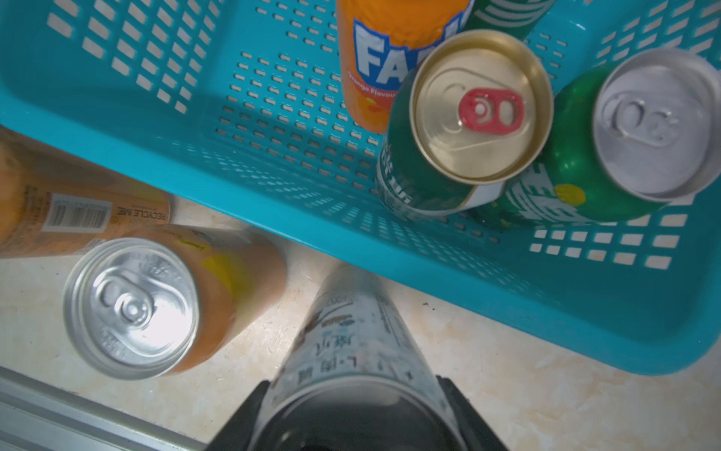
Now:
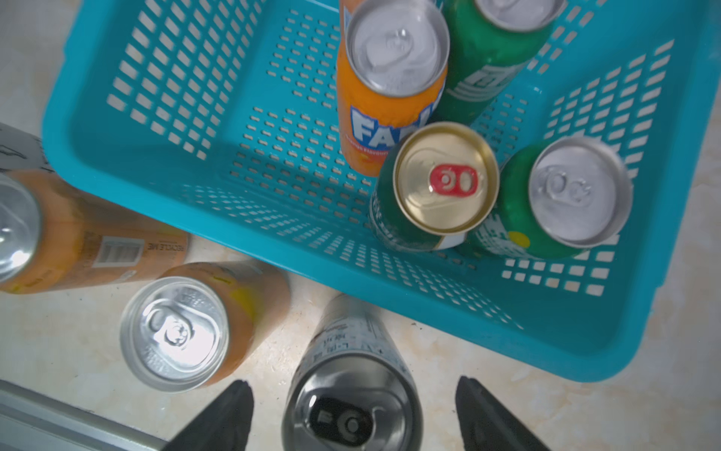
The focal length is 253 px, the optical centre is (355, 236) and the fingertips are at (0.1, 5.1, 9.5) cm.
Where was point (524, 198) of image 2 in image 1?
[586, 135]
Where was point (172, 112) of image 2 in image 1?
[139, 48]
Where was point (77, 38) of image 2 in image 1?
out of view
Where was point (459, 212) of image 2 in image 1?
[498, 154]
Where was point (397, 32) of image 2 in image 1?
out of view
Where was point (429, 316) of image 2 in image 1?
[447, 289]
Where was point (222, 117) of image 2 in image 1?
[204, 62]
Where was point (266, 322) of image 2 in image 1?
[256, 300]
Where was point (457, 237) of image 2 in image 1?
[493, 188]
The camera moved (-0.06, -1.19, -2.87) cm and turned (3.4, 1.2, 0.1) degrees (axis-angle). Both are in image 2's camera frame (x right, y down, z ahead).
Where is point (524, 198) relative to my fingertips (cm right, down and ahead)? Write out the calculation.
In image 1: (586, 135)
Lens distortion: small
Without the rotation = (586, 135) rotated by (-3.4, -1.2, -0.1) degrees = (572, 153)
Disparity in x = 572 − 524 = 48 px
Pixels from centre = 572 − 355 = 217 px
Depth = (focal length × move right − pixels from centre × move ahead) ÷ disparity = (253 × (-0.06) − 217 × (-2.87)) ÷ 48 = (-15.18 − (-622.79)) ÷ 48 = 607.61 ÷ 48 = 12.7 cm
Right of the camera = (x − centre x) × depth ÷ focal length = (524 − 355) × 12.7 ÷ 253 = 8.5 cm
Down from the camera = (y − centre y) × depth ÷ focal length = (198 − 236) × 12.7 ÷ 253 = -1.9 cm
Offset = (right, down, depth) − fingertips = (8.5, -1.9, 12.7) − (0.1, 5.1, 9.5) = (8.4, -7.0, 3.2) cm
Between the fingers? no
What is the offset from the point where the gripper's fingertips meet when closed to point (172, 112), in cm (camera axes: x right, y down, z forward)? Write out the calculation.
In image 1: (139, 48)
Lens distortion: small
Without the rotation = (139, 48) rotated by (-3.4, -1.2, -0.1) degrees = (139, 68)
Disparity in y = 68 − 112 = -44 px
Pixels from centre = 68 − 236 = -168 px
Depth = (focal length × move down − pixels from centre × move ahead) ÷ disparity = (253 × (-1.19) − (-168) × (-2.87)) ÷ (-44) = (-301.07 − 482.16) ÷ (-44) = -783.23 ÷ (-44) = 17.8 cm
Right of the camera ≈ -12.9 cm
Down from the camera ≈ -8.2 cm
Offset = (right, down, depth) − fingertips = (-12.9, -8.2, 17.8) − (0.1, 5.1, 9.5) = (-13.0, -13.3, 8.3) cm
Between the fingers? no
